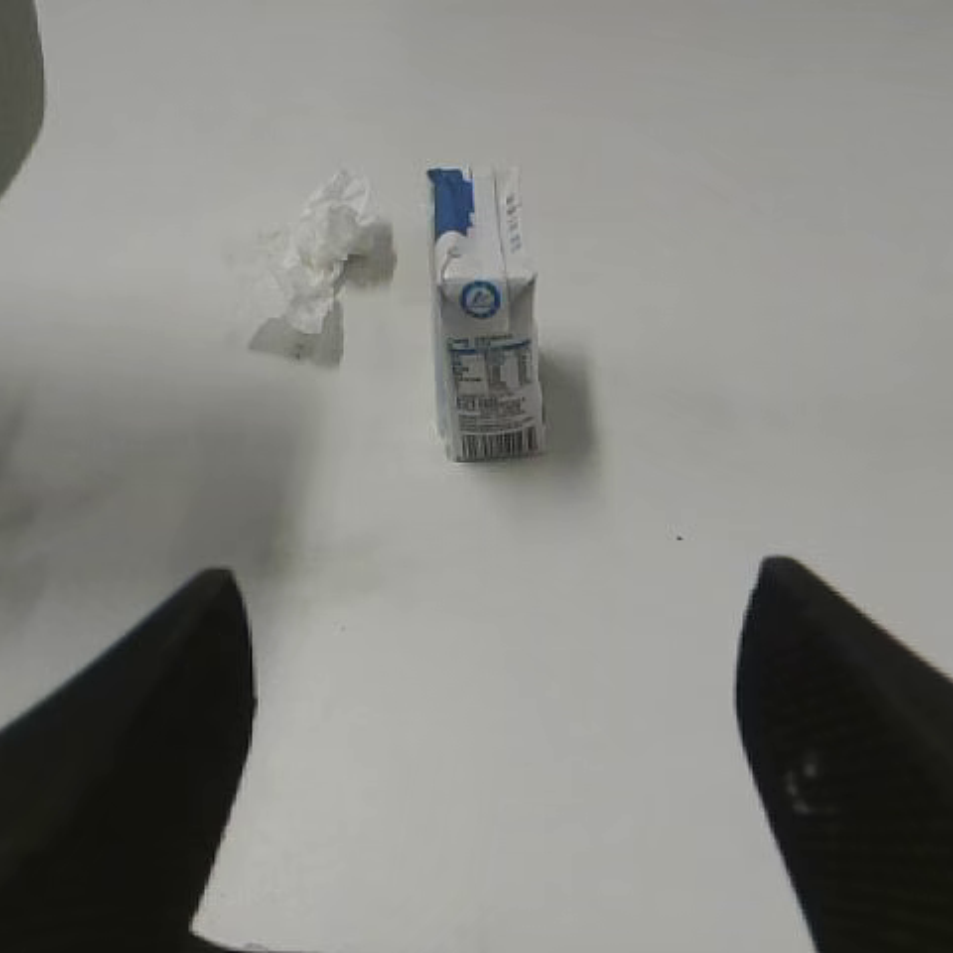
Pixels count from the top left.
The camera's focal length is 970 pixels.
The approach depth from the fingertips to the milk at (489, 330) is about 20.7 cm.
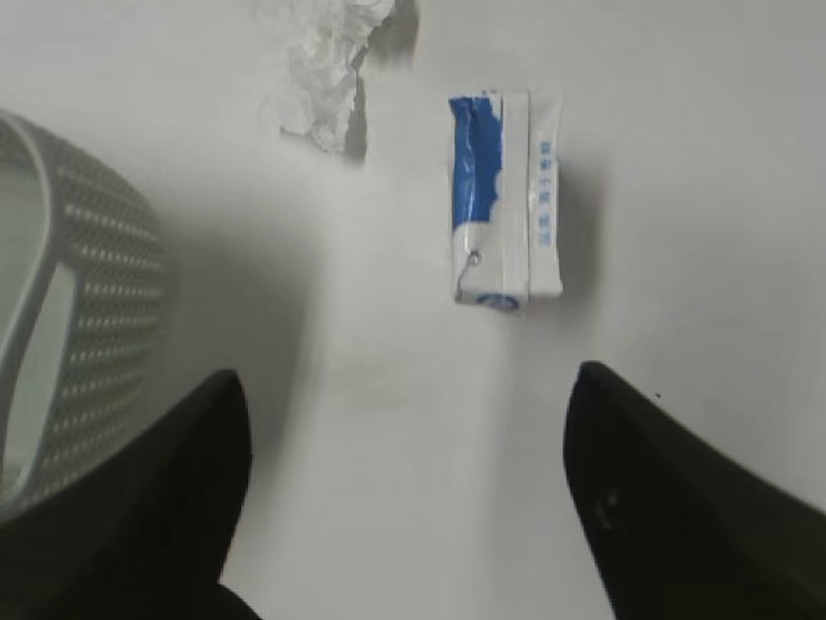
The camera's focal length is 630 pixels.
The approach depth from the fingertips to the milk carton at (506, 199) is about 6.9 cm.
